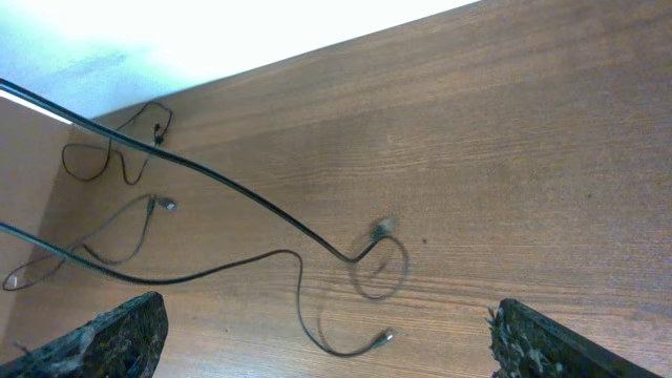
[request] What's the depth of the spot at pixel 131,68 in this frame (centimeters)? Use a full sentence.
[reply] The spot at pixel 131,68 is at a depth of 69.4cm.
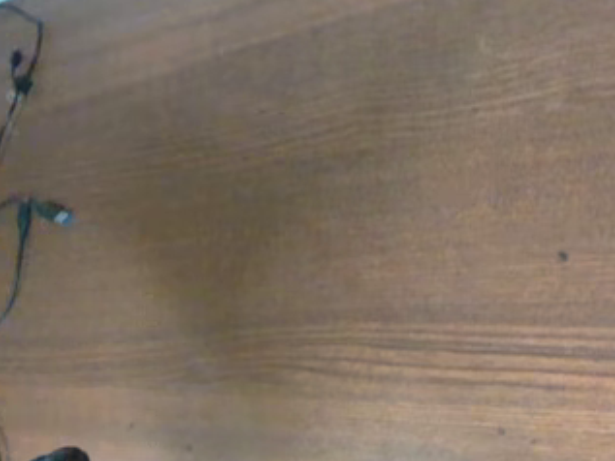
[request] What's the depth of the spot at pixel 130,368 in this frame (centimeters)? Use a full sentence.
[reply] The spot at pixel 130,368 is at a depth of 55.3cm.
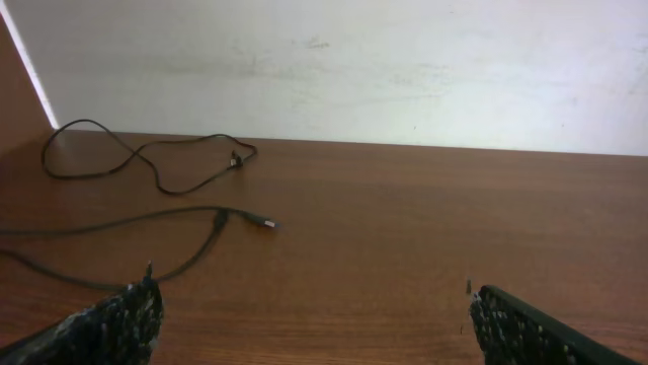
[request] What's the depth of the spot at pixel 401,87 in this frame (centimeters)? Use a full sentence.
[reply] The spot at pixel 401,87 is at a depth of 57.4cm.
